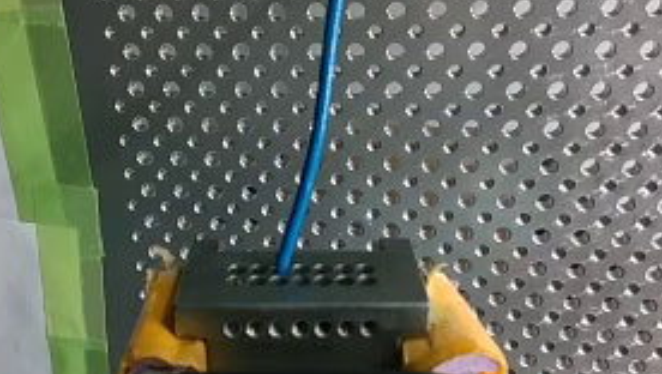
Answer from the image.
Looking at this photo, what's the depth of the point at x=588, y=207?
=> Somewhere near 0.392 m.
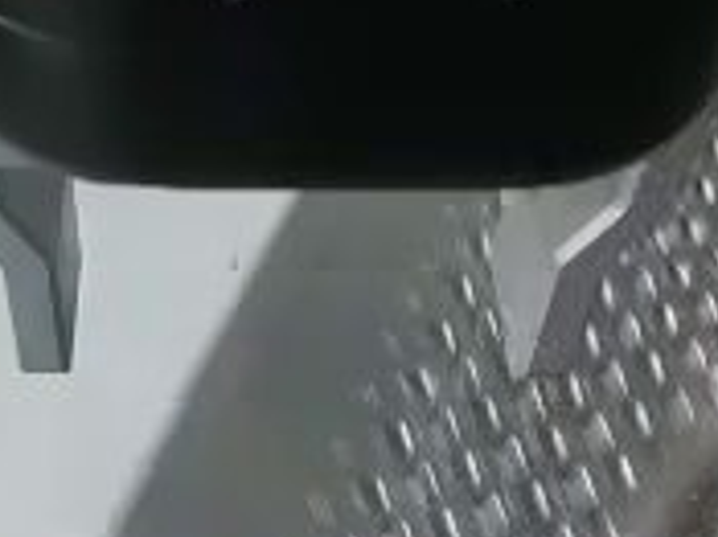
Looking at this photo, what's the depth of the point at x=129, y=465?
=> Somewhere near 0.345 m.
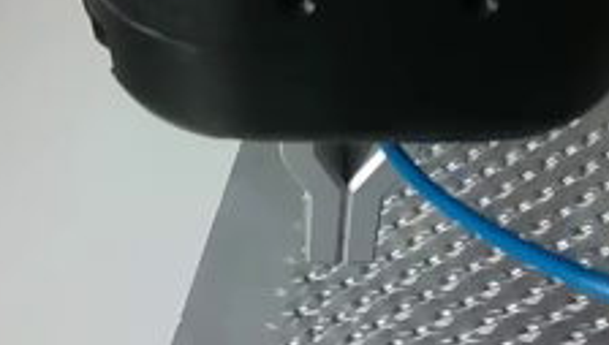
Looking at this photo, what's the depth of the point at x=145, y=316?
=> Somewhere near 0.431 m.
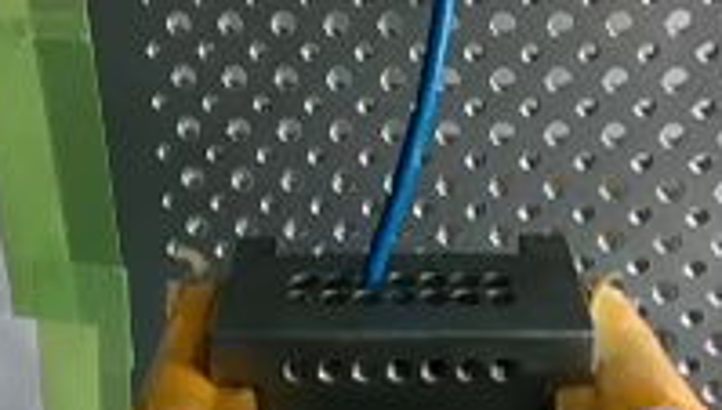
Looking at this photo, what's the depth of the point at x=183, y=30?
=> Somewhere near 0.405 m.
